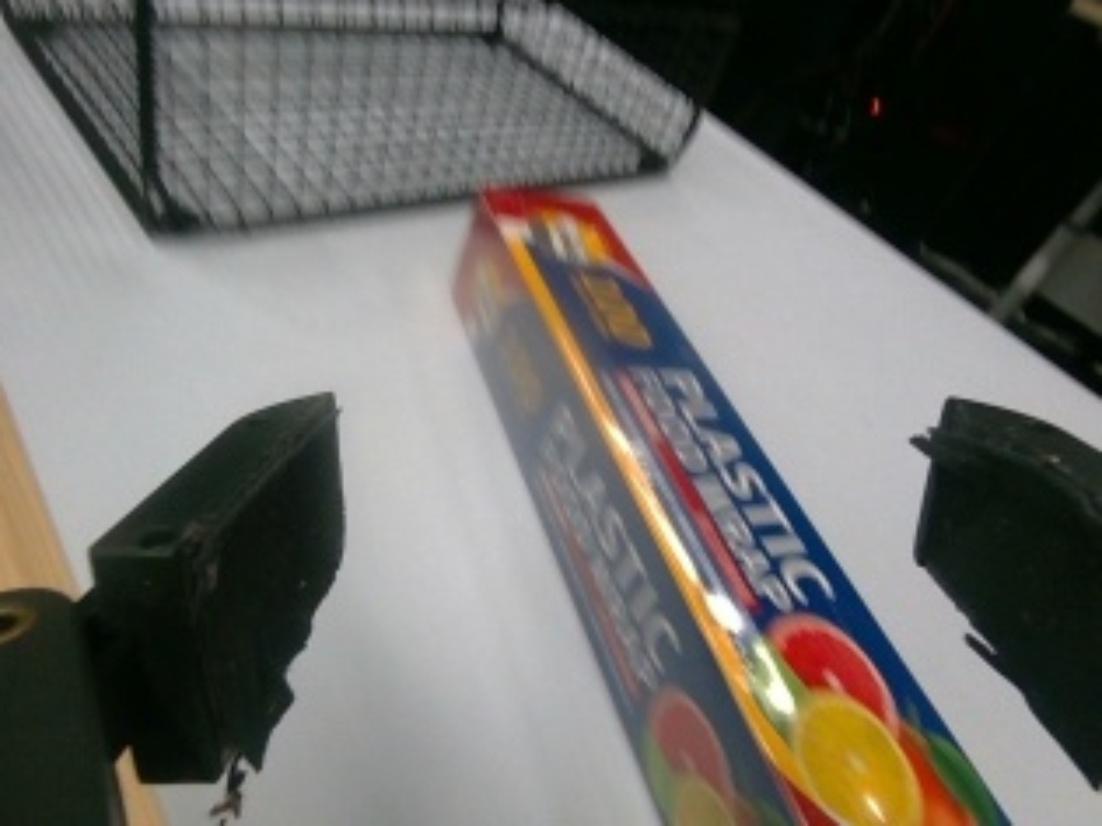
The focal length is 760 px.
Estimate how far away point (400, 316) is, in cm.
31.4
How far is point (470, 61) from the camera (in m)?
0.522
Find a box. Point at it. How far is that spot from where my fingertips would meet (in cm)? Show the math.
Where the fingertips would meet: at (615, 449), depth ≈ 11.2 cm
Box: at (655, 495), depth ≈ 20.7 cm
Forward = object depth − fingertip depth = 20.7 − 11.2 = 9.5 cm
Right of the fingertips ≈ 1.9 cm
Down from the fingertips ≈ 1.8 cm
Distance = √(forward² + right² + down²) = √(9.5² + 1.9² + 1.8²) = 9.9 cm
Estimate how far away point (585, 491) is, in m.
0.230
